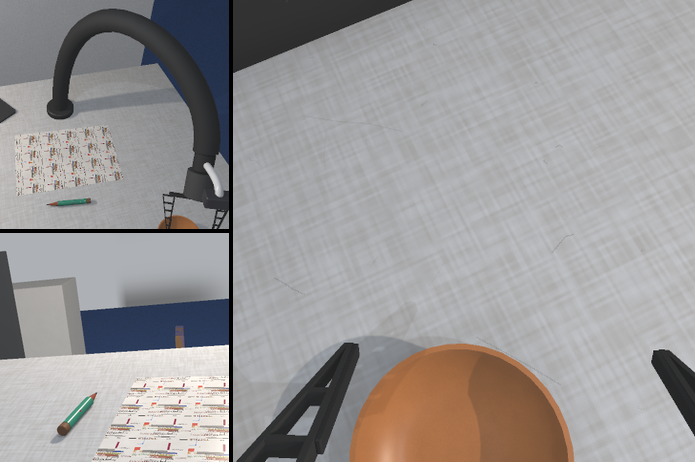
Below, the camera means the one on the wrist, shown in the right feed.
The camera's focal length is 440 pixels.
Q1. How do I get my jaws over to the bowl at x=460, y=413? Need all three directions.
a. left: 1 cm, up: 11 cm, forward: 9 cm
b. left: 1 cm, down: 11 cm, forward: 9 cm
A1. b

